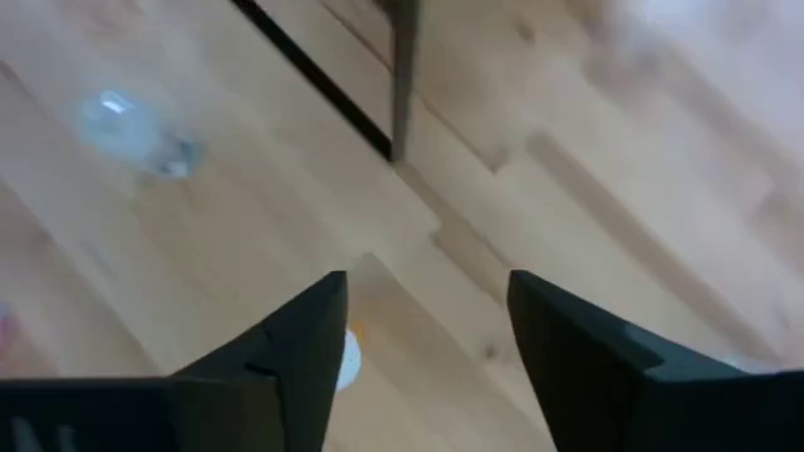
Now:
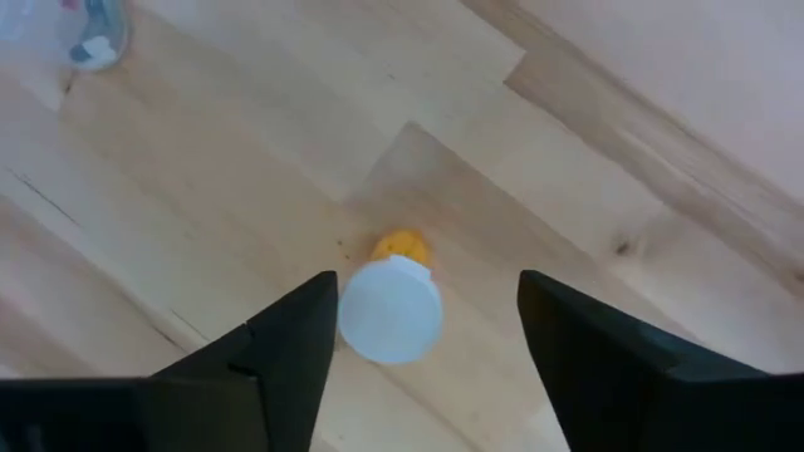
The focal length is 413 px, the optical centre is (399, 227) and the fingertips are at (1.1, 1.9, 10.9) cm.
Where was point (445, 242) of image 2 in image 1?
[380, 337]
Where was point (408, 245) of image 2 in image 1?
[356, 333]
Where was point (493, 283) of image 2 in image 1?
[409, 371]
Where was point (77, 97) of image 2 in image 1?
[146, 191]
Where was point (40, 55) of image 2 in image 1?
[130, 163]
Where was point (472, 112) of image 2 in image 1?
[407, 251]
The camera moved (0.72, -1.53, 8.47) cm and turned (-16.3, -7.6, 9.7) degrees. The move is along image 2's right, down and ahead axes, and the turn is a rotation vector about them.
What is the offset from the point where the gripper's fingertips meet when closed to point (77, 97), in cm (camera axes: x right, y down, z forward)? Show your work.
Same point in image 1: (146, 191)
Lens distortion: small
With the camera's turn undone = (146, 191) rotated by (16.3, 7.6, -9.7) degrees = (193, 113)
Shift in x = 193 - 77 = 116 px
Pixels from centre = 193 - 399 = -206 px
Depth = (focal length × move right - pixels from centre × move ahead) / shift = (413 × 0.72 - (-206) × 8.47) / 116 = (297.36 - (-1744.82)) / 116 = 2042.18 / 116 = 17.6 cm
Right of the camera ≈ -14.0 cm
Down from the camera ≈ -5.7 cm
From the fingertips = (right, down, depth) - fingertips = (-14.0, -5.7, 17.6) - (1.1, 1.9, 10.9) = (-15.1, -7.6, 6.7) cm
Between the fingers? no
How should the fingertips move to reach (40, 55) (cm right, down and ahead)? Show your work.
Same point in image 1: (130, 163)
Lens distortion: small
With the camera's turn undone = (130, 163) rotated by (16.3, 7.6, -9.7) degrees = (170, 88)
Shift in x = 170 - 40 = 130 px
Pixels from centre = 170 - 399 = -229 px
Depth = (focal length × move right - pixels from centre × move ahead) / shift = (413 × 0.72 - (-229) × 8.47) / 130 = (297.36 - (-1939.63)) / 130 = 2236.99 / 130 = 17.2 cm
Right of the camera ≈ -15.2 cm
Down from the camera ≈ -7.3 cm
From the fingertips = (right, down, depth) - fingertips = (-15.2, -7.3, 17.2) - (1.1, 1.9, 10.9) = (-16.3, -9.2, 6.3) cm
Between the fingers? no
